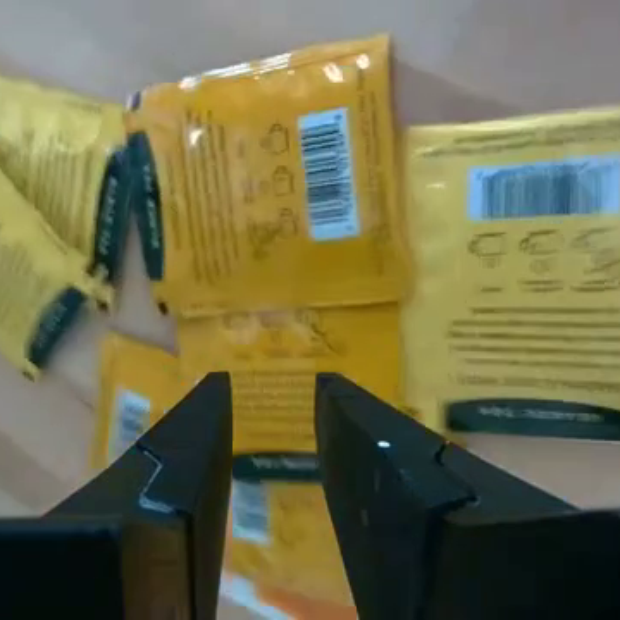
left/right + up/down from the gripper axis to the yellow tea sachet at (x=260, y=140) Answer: Left by 0.2 cm / up by 4.5 cm.
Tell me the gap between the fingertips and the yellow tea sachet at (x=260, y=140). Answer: 7.2 cm.
